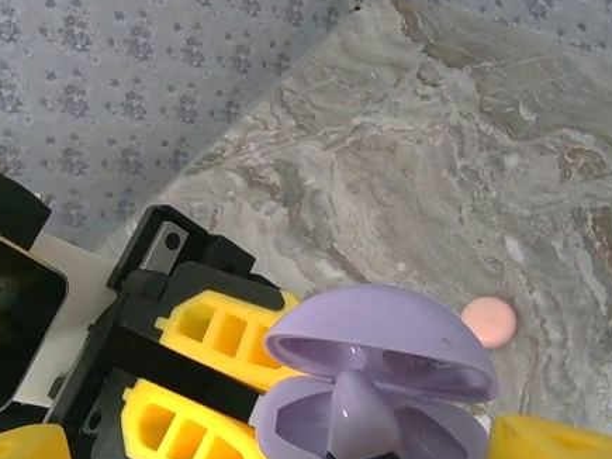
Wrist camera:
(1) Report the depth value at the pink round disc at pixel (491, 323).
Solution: 51.6 centimeters
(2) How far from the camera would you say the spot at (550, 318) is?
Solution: 51.8 centimeters
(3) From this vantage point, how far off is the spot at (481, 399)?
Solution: 10.8 centimeters
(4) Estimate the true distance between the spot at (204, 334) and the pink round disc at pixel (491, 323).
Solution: 41.6 centimeters
